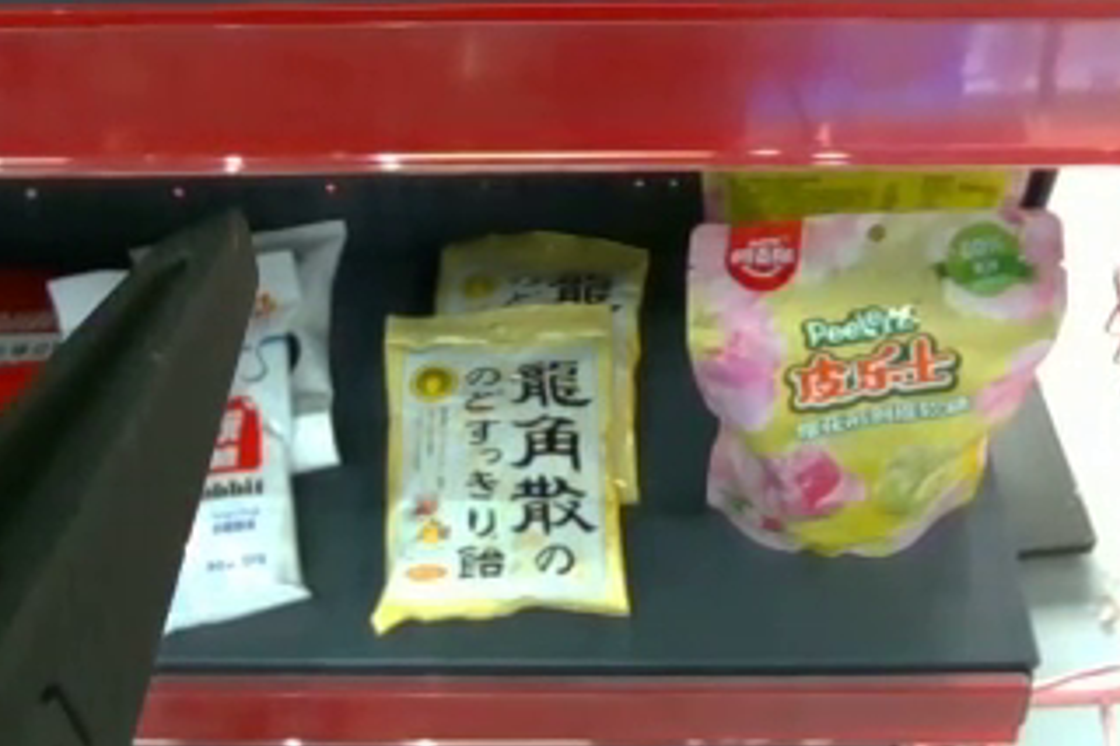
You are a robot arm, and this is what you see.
Prompt: Measured side to side, is the yellow packet at pixel [502, 376] larger than 0.15 m?
Response: No

Prompt: From where this photo was taken, how far away is the yellow packet at pixel [502, 376] in meters? No need to be exact. Reply in plain English.
Response: Relative to the camera, the yellow packet at pixel [502, 376] sits at a depth of 0.67 m.

Prompt: Okay, and how long is the yellow packet at pixel [502, 376] in meters? No need to be exact. Reply in plain English.
Response: The longest side of the yellow packet at pixel [502, 376] is approximately 0.18 m.

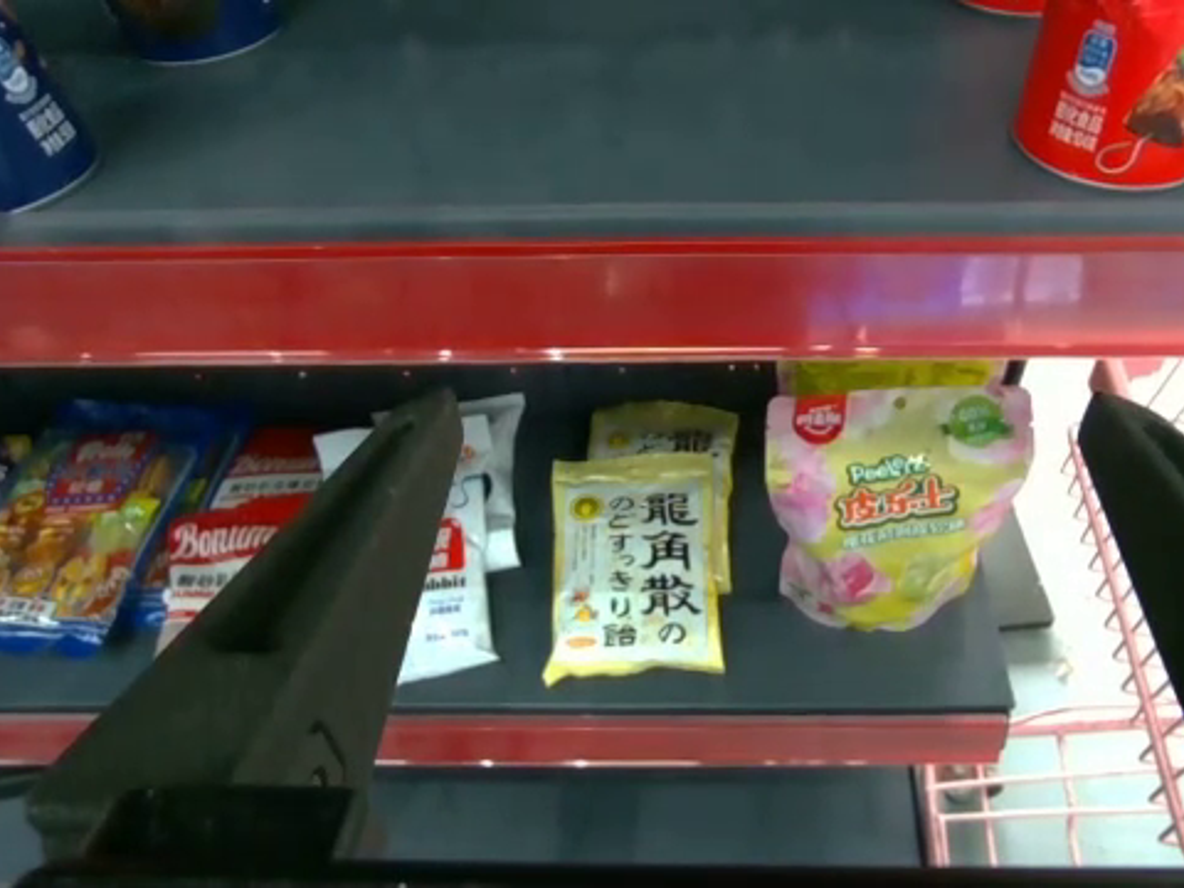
Prompt: From where this photo was taken, how far away is the yellow packet at pixel [635, 501] in meters? No need to be exact. Reply in plain English.
Response: Relative to the camera, the yellow packet at pixel [635, 501] sits at a depth of 0.67 m.

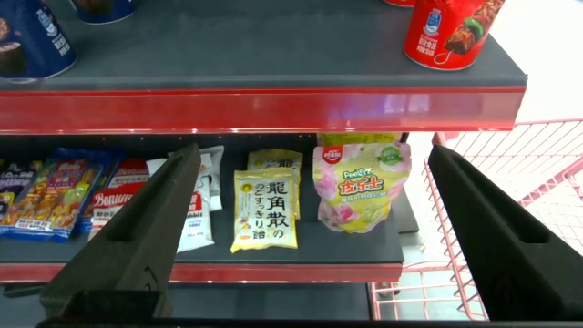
Prompt: From where this photo was taken, how far away is the yellow packet at pixel [264, 186] in meters? No need to be exact. Reply in plain English.
Response: Relative to the camera, the yellow packet at pixel [264, 186] sits at a depth of 0.67 m.

